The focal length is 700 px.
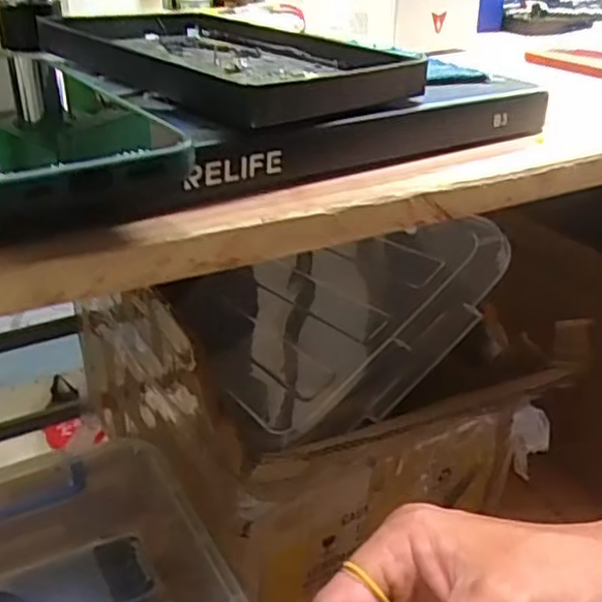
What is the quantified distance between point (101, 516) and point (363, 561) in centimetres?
64.5

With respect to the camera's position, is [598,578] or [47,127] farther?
[47,127]

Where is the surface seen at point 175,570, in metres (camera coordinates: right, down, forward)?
(-0.139, 0.299, 0.779)

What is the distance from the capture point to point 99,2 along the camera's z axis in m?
0.51

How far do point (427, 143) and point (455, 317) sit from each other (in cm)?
32.7

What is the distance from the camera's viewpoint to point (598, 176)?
326 mm

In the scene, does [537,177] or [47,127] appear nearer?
[537,177]

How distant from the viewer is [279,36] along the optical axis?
1.157 feet

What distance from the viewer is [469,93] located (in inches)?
12.83

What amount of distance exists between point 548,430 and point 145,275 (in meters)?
0.54

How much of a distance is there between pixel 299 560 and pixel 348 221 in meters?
0.52

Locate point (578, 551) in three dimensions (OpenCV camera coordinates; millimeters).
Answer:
(104, 94, 260)

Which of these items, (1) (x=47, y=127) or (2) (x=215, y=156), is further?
(1) (x=47, y=127)

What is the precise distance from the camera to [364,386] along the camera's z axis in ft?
1.94

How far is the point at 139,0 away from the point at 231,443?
1.125 ft

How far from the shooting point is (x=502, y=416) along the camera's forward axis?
1.921 ft

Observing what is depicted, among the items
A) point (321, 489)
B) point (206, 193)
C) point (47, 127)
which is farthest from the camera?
point (321, 489)

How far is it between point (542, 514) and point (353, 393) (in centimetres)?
44.9

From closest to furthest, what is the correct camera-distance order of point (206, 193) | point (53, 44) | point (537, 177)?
point (206, 193) < point (537, 177) < point (53, 44)

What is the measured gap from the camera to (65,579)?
2.305 ft

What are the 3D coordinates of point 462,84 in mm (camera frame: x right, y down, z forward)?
(79, -106, 340)

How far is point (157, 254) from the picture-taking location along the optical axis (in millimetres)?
227

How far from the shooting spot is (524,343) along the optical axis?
65.8 cm
